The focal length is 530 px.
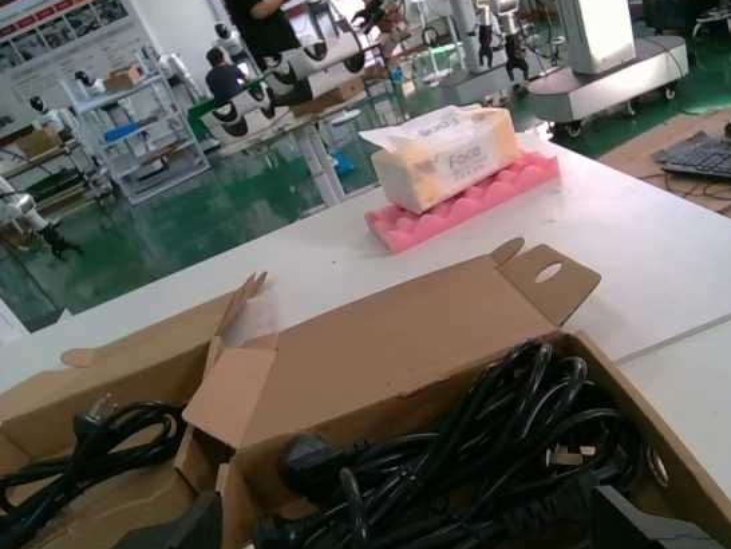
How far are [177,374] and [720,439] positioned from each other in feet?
1.472

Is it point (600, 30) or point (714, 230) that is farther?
point (600, 30)

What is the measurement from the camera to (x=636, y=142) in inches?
59.86

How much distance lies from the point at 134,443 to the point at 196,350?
0.098 metres

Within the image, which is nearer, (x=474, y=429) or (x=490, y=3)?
(x=474, y=429)

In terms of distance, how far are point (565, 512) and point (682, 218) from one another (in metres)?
0.316

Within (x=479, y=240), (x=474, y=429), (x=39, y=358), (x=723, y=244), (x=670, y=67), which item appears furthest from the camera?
(x=670, y=67)

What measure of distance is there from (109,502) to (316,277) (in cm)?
32.8

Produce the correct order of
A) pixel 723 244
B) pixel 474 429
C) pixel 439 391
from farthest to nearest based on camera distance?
pixel 723 244 → pixel 439 391 → pixel 474 429

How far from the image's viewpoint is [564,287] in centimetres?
36.6

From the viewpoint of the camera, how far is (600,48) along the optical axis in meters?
2.277

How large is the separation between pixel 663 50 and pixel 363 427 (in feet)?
8.269

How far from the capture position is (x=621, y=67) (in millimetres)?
2261

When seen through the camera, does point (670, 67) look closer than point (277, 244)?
No

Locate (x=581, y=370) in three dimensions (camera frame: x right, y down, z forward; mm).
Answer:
(119, 53, 283)

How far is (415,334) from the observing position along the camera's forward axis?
420 millimetres

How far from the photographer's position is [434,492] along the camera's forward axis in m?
0.283

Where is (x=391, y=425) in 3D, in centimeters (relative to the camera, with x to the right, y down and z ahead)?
(1.7, 10.0, 34.4)

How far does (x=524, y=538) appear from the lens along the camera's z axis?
0.265m

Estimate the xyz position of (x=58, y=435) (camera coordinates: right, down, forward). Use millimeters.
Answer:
(-306, 161, 529)

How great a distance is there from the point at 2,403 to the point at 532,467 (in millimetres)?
558

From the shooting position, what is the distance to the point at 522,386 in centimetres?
29.4

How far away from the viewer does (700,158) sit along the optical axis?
1244 mm
